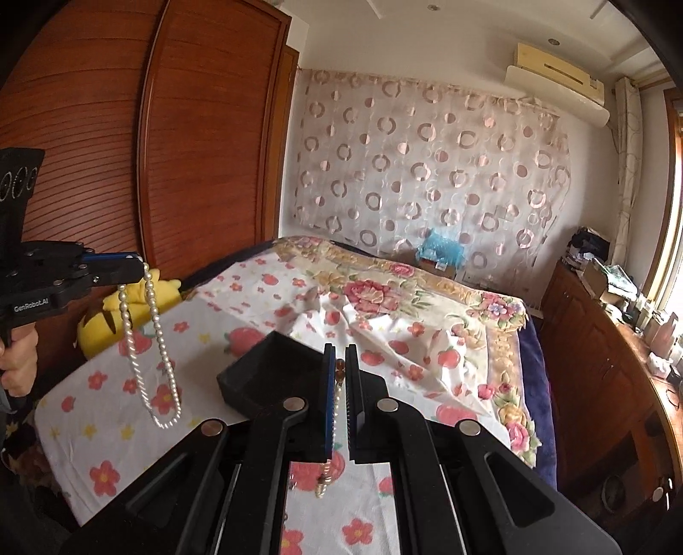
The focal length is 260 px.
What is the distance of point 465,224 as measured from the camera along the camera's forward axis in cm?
183.5

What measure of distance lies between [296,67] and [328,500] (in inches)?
104.09

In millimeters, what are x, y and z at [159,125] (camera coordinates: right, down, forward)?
(-641, -576, 634)

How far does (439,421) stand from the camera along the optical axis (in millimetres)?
338

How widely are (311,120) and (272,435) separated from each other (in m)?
2.37

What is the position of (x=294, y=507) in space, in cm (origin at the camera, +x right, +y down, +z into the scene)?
(-5.1, 24.4, 21.2)

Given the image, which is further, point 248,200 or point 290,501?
point 248,200

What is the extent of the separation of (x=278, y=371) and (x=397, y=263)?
46.27 inches

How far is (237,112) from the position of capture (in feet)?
3.08

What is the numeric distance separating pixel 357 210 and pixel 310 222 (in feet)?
1.53

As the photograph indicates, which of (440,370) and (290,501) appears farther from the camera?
(440,370)

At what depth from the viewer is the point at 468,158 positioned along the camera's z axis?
5.236 feet

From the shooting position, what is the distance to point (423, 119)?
1.60m

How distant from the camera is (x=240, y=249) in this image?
132.8 centimetres

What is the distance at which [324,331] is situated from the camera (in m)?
0.91

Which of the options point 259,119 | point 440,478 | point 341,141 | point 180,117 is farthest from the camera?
point 341,141

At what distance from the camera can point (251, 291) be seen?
3.218ft

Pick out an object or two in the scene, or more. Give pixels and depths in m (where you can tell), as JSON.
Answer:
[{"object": "wooden wardrobe", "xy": [205, 149], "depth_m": 0.880}, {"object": "black open box", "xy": [264, 371], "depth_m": 0.384}, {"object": "pearl necklace", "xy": [153, 354]}]
